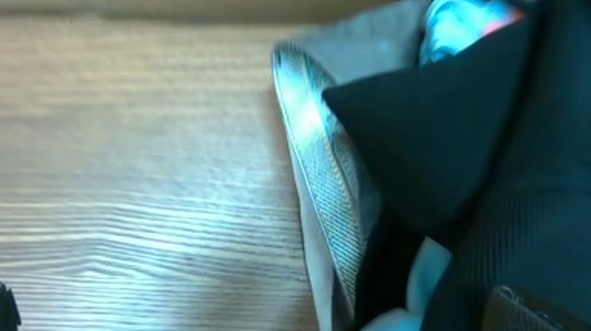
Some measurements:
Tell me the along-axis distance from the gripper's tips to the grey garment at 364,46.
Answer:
About 17.0 centimeters, forward only.
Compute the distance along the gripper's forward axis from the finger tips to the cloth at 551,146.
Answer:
About 5.1 centimeters.
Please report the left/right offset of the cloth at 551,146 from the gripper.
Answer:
Looks like 8.4 centimeters to the right.
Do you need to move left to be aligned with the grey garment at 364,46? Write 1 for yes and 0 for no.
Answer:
0
